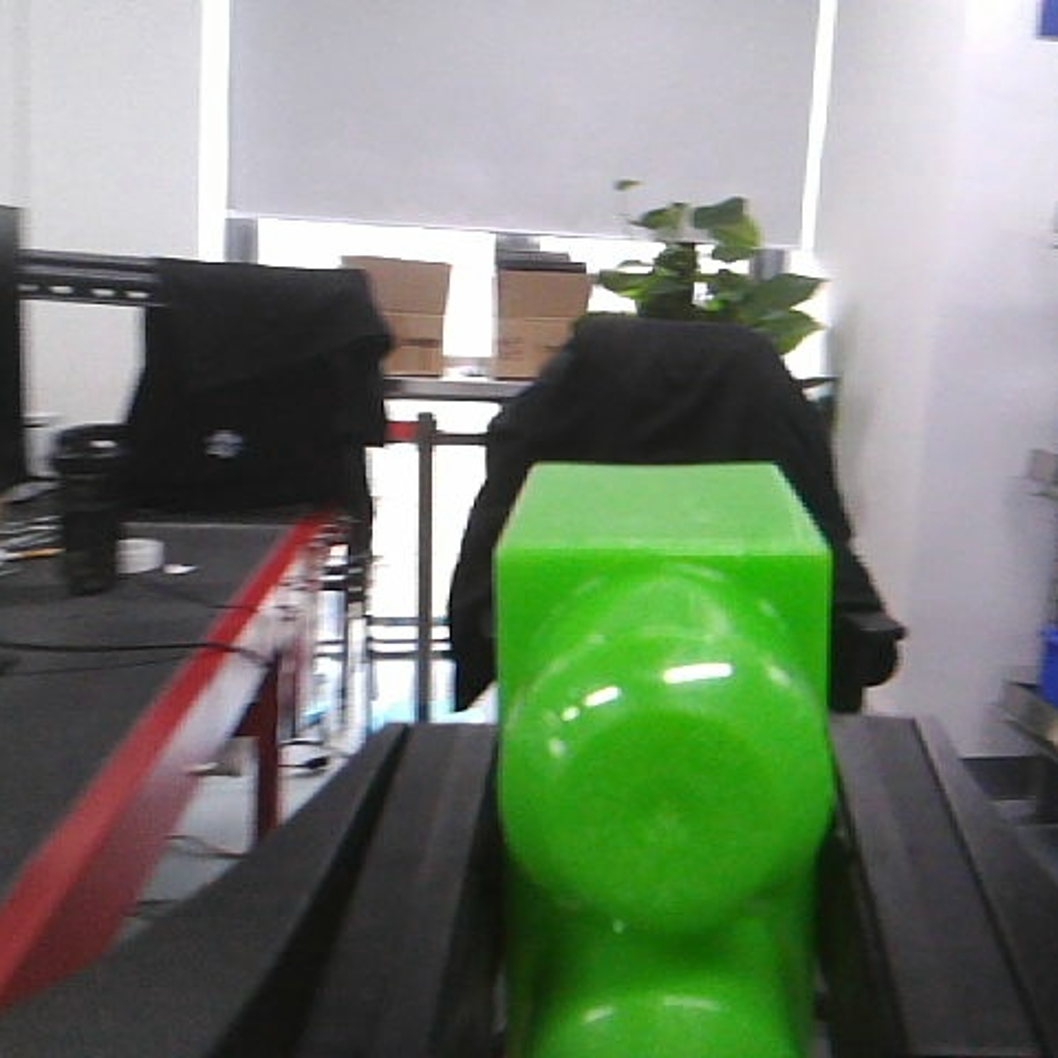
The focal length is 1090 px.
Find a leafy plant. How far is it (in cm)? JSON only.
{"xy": [688, 281], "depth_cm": 266.4}
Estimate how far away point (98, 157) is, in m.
2.538
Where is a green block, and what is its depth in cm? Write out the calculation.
Position in the image: (662, 594)
Opposite edges: (500, 763), (829, 759)
Size in the image = sqrt((829 - 500)^2 + (763 - 759)^2) = 329 px
Physical size: about 2.8 cm
Depth = focal length * physical size / size in the image = 1090 * 2.8 / 329 = 9.3 cm
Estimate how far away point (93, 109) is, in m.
2.517
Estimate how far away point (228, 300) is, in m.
1.662
